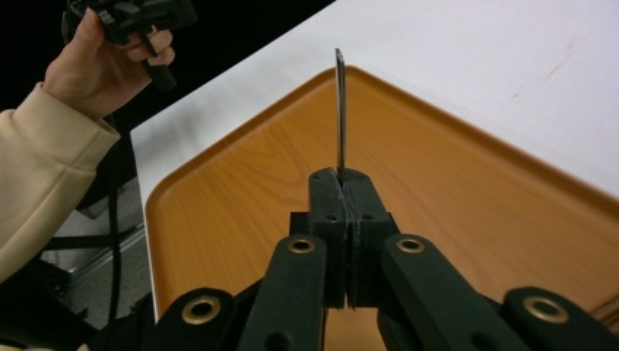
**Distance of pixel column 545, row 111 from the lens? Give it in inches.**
9.1 in.

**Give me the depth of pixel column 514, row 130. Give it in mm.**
About 230 mm from the camera.

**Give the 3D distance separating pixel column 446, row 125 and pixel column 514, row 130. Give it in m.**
Approximately 0.047 m.

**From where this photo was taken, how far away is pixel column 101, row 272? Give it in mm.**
It's about 1185 mm away.

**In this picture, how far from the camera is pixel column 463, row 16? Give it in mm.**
350 mm, roughly.

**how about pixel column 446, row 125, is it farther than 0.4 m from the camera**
no

